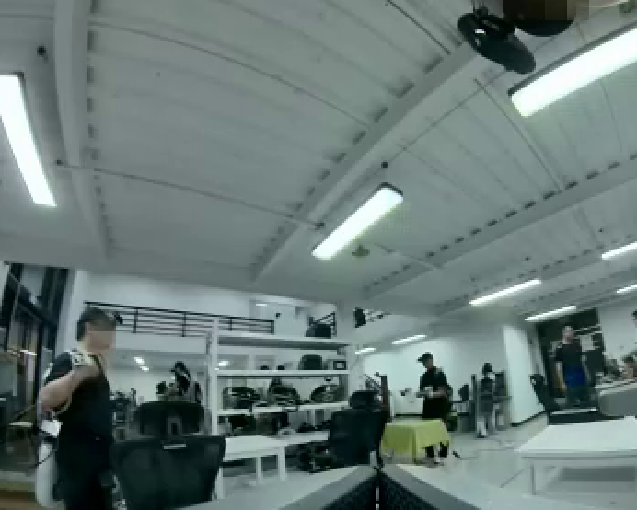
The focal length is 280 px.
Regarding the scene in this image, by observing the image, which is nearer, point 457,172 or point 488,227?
point 457,172

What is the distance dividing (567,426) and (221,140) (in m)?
3.013

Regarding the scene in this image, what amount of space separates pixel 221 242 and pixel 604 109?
12.713ft

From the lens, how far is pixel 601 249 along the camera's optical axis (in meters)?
2.982

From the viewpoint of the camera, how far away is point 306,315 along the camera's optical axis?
744.4 centimetres

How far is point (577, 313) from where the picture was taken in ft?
13.430

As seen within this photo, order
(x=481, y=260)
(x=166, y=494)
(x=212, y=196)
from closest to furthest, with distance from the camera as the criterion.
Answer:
(x=166, y=494) → (x=212, y=196) → (x=481, y=260)

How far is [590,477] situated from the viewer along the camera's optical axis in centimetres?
62.0

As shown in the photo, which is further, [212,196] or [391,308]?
[391,308]

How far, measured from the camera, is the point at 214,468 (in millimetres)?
1030

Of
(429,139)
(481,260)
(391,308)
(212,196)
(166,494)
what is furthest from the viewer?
(391,308)

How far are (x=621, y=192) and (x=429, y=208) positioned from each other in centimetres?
224.7

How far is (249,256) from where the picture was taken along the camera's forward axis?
3647mm

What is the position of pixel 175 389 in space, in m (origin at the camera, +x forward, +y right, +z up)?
(4.044, -2.392, -2.018)

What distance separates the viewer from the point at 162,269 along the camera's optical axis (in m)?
3.527

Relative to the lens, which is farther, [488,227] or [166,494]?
[488,227]

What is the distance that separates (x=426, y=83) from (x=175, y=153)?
1.857 m

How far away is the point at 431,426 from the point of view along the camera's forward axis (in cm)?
284.1

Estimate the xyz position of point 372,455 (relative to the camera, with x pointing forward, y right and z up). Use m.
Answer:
(1.811, 0.382, -1.591)

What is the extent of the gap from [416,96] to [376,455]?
2.641 meters

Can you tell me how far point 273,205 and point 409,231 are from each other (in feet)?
4.981

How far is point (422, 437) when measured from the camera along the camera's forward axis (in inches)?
106.22

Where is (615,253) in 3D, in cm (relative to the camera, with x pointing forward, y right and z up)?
(253.4, 393.8, 30.2)
